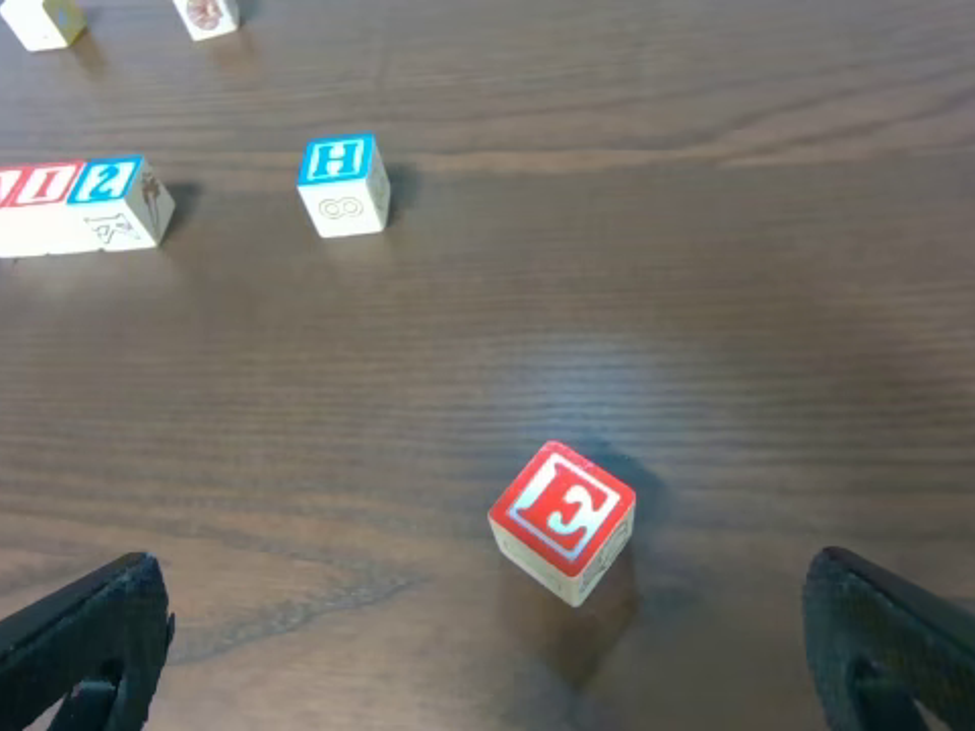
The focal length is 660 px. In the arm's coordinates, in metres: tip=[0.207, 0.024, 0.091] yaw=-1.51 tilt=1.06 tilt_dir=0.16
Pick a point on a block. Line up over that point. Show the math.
Block: pixel (344, 185)
Spot straight below the gripper: (537, 712)
Error right in the picture ≈ -0.069 m
Error up in the picture ≈ 0.190 m
Picture right, in the arm's axes = (cos(yaw), sin(yaw)) = (cos(-1.51), sin(-1.51)) = (0.061, -0.998)
Picture up, in the arm's axes = (-sin(yaw), cos(yaw)) = (0.998, 0.061)
Move = error right × picture right + error up × picture up = -0.069 × (0.061, -0.998) + 0.190 × (0.998, 0.061) = (0.185, 0.080) m
Target = tip + move = (0.207, 0.024) + (0.185, 0.080) = (0.392, 0.104) m
Distance to move = √(0.185² + 0.080²) = 0.202 m
Lined up before moving (within 0.02 m)? 0.202 ≥ 0.02, so no
